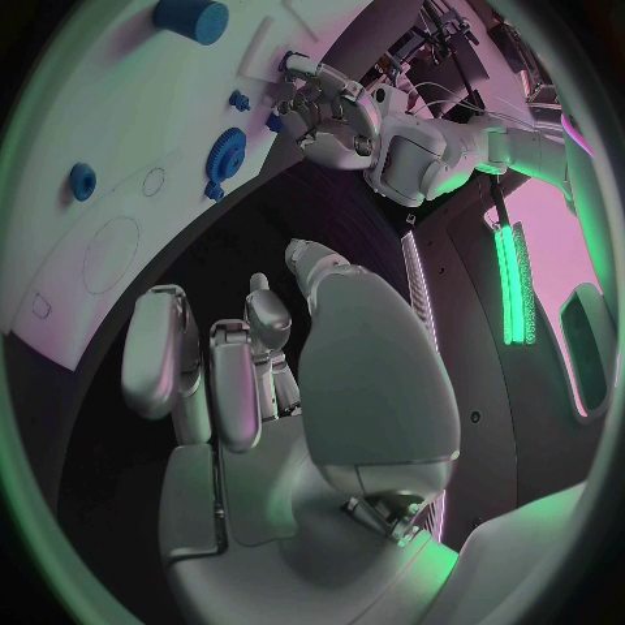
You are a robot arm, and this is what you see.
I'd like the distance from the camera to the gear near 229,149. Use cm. 15.8 cm
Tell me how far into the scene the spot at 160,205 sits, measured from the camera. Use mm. 125 mm
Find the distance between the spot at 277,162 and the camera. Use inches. 16.2 in
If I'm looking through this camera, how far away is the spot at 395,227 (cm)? 234.5 cm
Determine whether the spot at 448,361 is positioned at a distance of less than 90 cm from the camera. No
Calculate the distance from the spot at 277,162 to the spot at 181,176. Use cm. 36.0 cm
